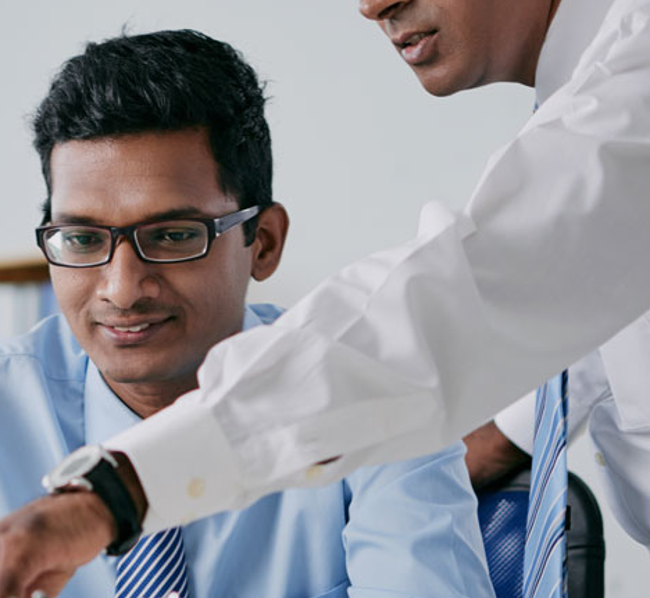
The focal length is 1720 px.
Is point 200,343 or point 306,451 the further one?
point 200,343

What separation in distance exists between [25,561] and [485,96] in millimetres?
2996

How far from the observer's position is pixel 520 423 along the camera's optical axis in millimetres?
1899

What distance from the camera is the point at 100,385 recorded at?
1.80 metres

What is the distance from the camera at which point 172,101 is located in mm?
1793

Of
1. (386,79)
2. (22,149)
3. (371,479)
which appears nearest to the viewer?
(371,479)

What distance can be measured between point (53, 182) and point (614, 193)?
28.2 inches

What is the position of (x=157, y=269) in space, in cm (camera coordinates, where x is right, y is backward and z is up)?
(-17, -172, 3)

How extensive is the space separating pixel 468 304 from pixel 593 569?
2.15 feet

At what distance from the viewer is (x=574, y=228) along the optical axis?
4.22ft

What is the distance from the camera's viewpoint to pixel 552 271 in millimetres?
1283

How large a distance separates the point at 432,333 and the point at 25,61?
4.22 metres

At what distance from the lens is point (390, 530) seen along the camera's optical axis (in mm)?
1607

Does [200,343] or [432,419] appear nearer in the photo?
[432,419]

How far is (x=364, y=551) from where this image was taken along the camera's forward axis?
1.61m

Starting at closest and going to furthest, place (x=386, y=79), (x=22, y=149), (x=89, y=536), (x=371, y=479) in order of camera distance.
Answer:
1. (x=89, y=536)
2. (x=371, y=479)
3. (x=386, y=79)
4. (x=22, y=149)

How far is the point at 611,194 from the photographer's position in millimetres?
1299

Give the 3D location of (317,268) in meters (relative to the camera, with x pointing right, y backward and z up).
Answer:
(-0.02, -4.41, 0.08)

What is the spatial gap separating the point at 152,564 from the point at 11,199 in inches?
151

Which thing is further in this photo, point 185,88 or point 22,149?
point 22,149

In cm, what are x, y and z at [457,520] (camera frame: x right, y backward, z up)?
(12, -162, -21)

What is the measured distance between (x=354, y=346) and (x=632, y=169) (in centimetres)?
27

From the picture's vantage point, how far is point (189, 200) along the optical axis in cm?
176
